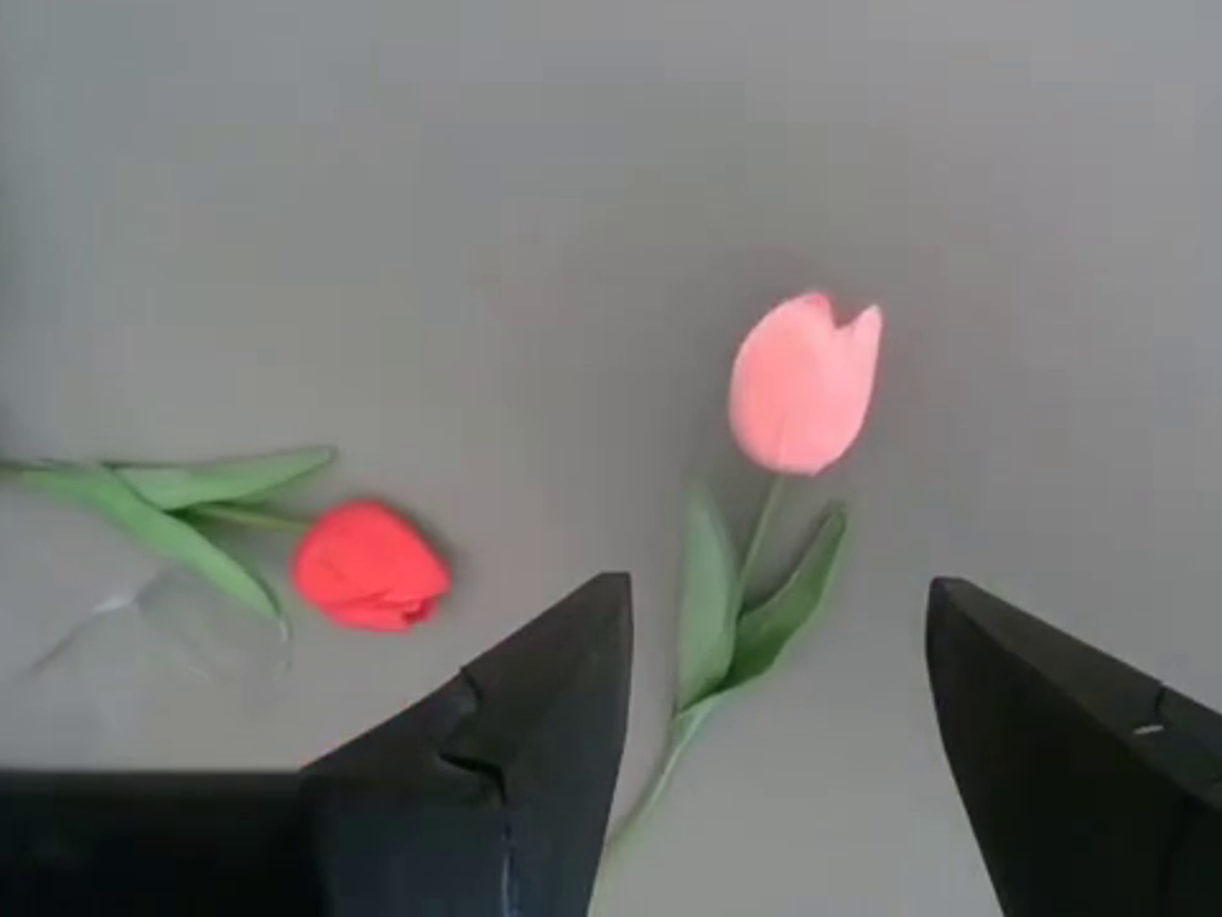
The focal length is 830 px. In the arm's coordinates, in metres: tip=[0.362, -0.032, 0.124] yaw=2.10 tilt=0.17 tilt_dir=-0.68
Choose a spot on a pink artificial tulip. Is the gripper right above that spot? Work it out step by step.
Pink artificial tulip: at (803, 368)
Spot straight below the gripper: (818, 372)
Gap right in the image ≈ -0.004 m
Gap up in the image ≈ 0.001 m
Image right, in the arm's axes = (cos(yaw), sin(yaw)) = (cos(2.10), sin(2.10)) = (-0.505, 0.863)
Image up, in the arm's axes = (-sin(yaw), cos(yaw)) = (-0.863, -0.505)
Move = gap right × image right + gap up × image up = -0.004 × (-0.505, 0.863) + 0.001 × (-0.863, -0.505) = (0.001, -0.004) m
Target = tip + move = (0.362, -0.032) + (0.001, -0.004) = (0.363, -0.036) m
Distance to move = √(0.001² + (-0.004)²) = 0.004 m
Lined up (within 0.02 m)? 0.004 < 0.02, so yes
